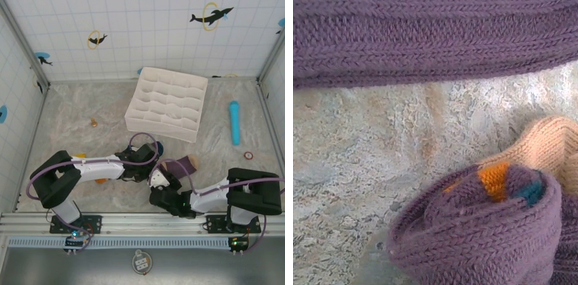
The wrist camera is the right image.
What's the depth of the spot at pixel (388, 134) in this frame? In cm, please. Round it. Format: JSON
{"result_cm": 9}
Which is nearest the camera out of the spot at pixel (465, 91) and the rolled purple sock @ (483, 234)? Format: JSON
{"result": "rolled purple sock @ (483, 234)"}
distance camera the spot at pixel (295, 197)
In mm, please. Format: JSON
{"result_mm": 87}
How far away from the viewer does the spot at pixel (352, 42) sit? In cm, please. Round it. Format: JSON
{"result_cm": 7}
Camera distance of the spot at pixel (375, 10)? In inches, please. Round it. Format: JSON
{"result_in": 3}
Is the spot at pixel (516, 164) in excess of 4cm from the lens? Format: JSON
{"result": true}
